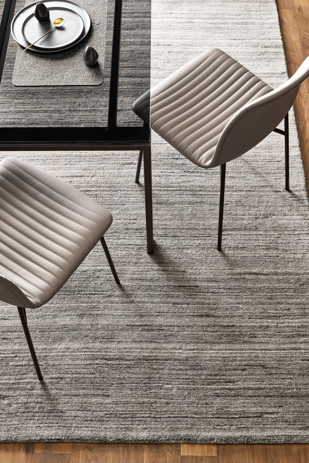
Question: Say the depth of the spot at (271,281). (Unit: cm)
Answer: The depth is 220.8 cm.

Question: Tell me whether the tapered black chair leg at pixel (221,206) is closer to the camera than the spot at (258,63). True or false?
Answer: true

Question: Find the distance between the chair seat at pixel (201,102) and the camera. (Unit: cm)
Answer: 210.0 cm, roughly.

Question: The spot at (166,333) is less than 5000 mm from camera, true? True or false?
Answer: true

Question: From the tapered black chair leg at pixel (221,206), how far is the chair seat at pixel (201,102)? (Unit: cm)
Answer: It comes to 38.1 cm.

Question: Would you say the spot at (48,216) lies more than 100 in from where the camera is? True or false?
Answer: false

